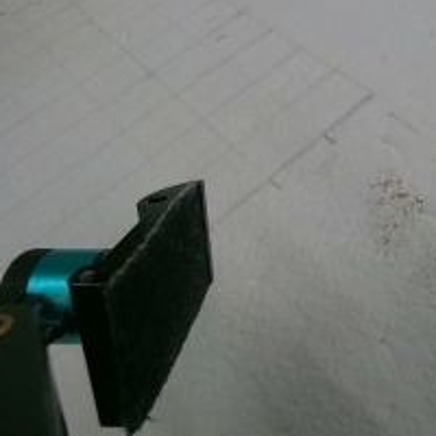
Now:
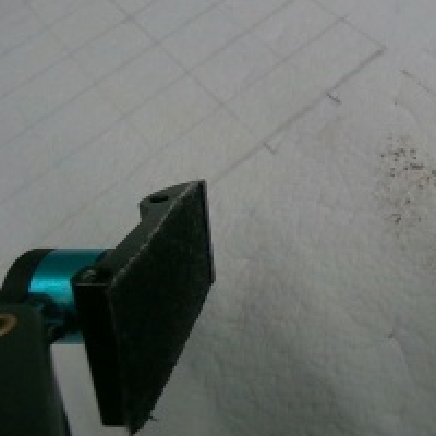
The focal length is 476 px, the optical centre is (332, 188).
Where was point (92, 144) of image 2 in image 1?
[120, 185]
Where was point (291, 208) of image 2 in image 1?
[294, 234]
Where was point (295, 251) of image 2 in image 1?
[298, 271]
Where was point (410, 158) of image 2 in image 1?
[397, 188]
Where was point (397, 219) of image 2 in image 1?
[386, 240]
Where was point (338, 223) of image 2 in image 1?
[335, 246]
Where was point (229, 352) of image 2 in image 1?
[243, 359]
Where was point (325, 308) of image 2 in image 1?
[325, 319]
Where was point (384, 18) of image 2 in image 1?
[373, 68]
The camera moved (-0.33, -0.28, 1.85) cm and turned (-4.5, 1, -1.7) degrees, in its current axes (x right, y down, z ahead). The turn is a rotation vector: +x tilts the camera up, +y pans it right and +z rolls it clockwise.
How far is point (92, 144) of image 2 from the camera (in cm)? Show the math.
Same point in image 1: (120, 185)
Lens distortion: small
With the camera's turn undone = (120, 185) rotated by (4.5, -1, 1.7) degrees = (110, 141)
Shift in x = 110 - 92 = 18 px
Pixels from centre = 110 - 332 = -222 px
Depth = (focal length · move right - pixels from centre · move ahead) / shift = (476 · (-0.33) - (-222) · 1.85) / 18 = (-157.08 - (-410.7)) / 18 = 253.62 / 18 = 14.1 cm
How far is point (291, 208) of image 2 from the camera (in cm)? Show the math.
Same point in image 1: (294, 234)
Lens distortion: small
With the camera's turn undone = (294, 234) rotated by (4.5, -1, 1.7) degrees = (285, 195)
Shift in y = 195 - 208 = -13 px
Pixels from centre = 195 - 188 = 7 px
Depth = (focal length · move down - pixels from centre · move ahead) / shift = (476 · (-0.28) - 7 · 1.85) / (-13) = (-133.28 - 12.95) / (-13) = -146.23 / (-13) = 11.2 cm
